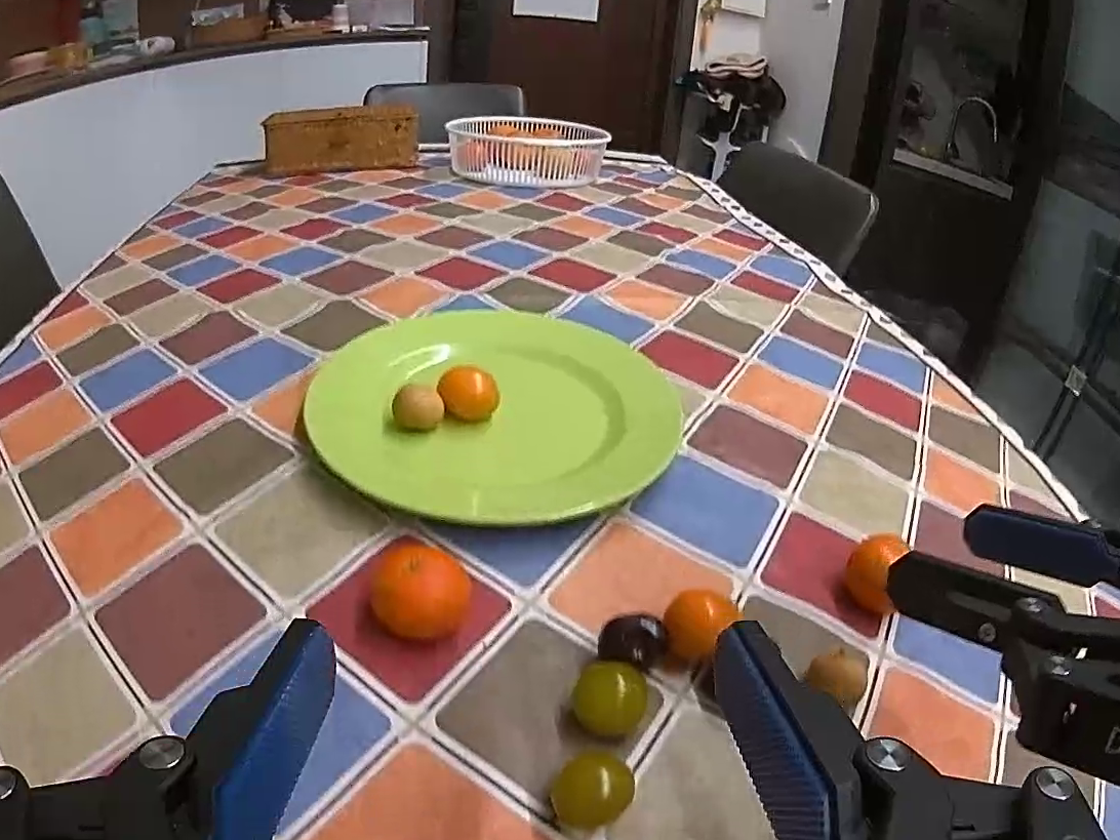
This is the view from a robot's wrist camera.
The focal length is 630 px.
How wide is the larger orange mandarin at (422,591) from the gripper's point of view?
(A) 1.7 inches
(B) 0.9 inches
(C) 3.2 inches
(D) 5.9 inches
Answer: (A) 1.7 inches
how far apart the small tan round fruit at (420,406) and the small orange mandarin at (468,394)
(A) 0.5 inches
(B) 1.1 inches
Answer: (B) 1.1 inches
closest to cam between the small orange mandarin at (468,394) and the larger orange mandarin at (422,591)?
(A) the small orange mandarin
(B) the larger orange mandarin
Answer: (B) the larger orange mandarin
